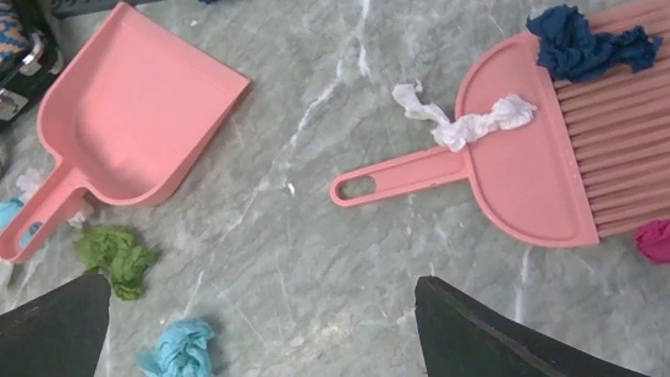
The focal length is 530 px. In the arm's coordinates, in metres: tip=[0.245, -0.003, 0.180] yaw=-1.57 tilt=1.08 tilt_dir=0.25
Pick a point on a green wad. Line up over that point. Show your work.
Green wad: pixel (115, 258)
Spot straight below the gripper: (396, 294)
Gap right in the image: about -0.195 m
Gap up in the image: about 0.025 m
Image right, in the arm's axes = (cos(yaw), sin(yaw)) = (cos(-1.57), sin(-1.57)) = (0.001, -1.000)
Image up, in the arm's axes = (-sin(yaw), cos(yaw)) = (1.000, 0.001)
Move = gap right * image right + gap up * image up = -0.195 * (0.001, -1.000) + 0.025 * (1.000, 0.001) = (0.025, 0.195) m
Goal = tip + move = (0.245, -0.003) + (0.025, 0.195) = (0.270, 0.192) m
Distance to move = sqrt(0.025^2 + 0.195^2) = 0.197 m
Lined up before moving (within 0.02 m)? 0.197 >= 0.02, so no
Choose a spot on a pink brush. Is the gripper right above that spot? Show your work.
Pink brush: pixel (533, 173)
Spot straight below the gripper: (396, 294)
Gap right in the image: about 0.076 m
Gap up in the image: about 0.063 m
Image right, in the arm's axes = (cos(yaw), sin(yaw)) = (cos(-1.57), sin(-1.57)) = (0.001, -1.000)
Image up, in the arm's axes = (-sin(yaw), cos(yaw)) = (1.000, 0.001)
Move = gap right * image right + gap up * image up = 0.076 * (0.001, -1.000) + 0.063 * (1.000, 0.001) = (0.063, -0.076) m
Goal = tip + move = (0.245, -0.003) + (0.063, -0.076) = (0.308, -0.079) m
Distance to move = sqrt(0.063^2 + (-0.076)^2) = 0.099 m
Lined up (within 0.02 m)? 0.099 >= 0.02, so no
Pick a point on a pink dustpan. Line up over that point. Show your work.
Pink dustpan: pixel (142, 109)
Spot straight below the gripper: (396, 294)
Gap right in the image: about -0.187 m
Gap up in the image: about 0.138 m
Image right, in the arm's axes = (cos(yaw), sin(yaw)) = (cos(-1.57), sin(-1.57)) = (0.001, -1.000)
Image up, in the arm's axes = (-sin(yaw), cos(yaw)) = (1.000, 0.001)
Move = gap right * image right + gap up * image up = -0.187 * (0.001, -1.000) + 0.138 * (1.000, 0.001) = (0.138, 0.187) m
Goal = tip + move = (0.245, -0.003) + (0.138, 0.187) = (0.383, 0.184) m
Distance to move = sqrt(0.138^2 + 0.187^2) = 0.232 m
Lined up before moving (within 0.02 m)? 0.232 >= 0.02, so no
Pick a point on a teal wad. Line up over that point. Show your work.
Teal wad: pixel (179, 355)
Spot straight below the gripper: (396, 294)
Gap right in the image: about -0.131 m
Gap up in the image: about -0.038 m
Image right, in the arm's axes = (cos(yaw), sin(yaw)) = (cos(-1.57), sin(-1.57)) = (0.001, -1.000)
Image up, in the arm's axes = (-sin(yaw), cos(yaw)) = (1.000, 0.001)
Move = gap right * image right + gap up * image up = -0.131 * (0.001, -1.000) + (-0.038) * (1.000, 0.001) = (-0.038, 0.131) m
Goal = tip + move = (0.245, -0.003) + (-0.038, 0.131) = (0.207, 0.128) m
Distance to move = sqrt((-0.038)^2 + 0.131^2) = 0.136 m
Lined up before moving (within 0.02 m)? 0.136 >= 0.02, so no
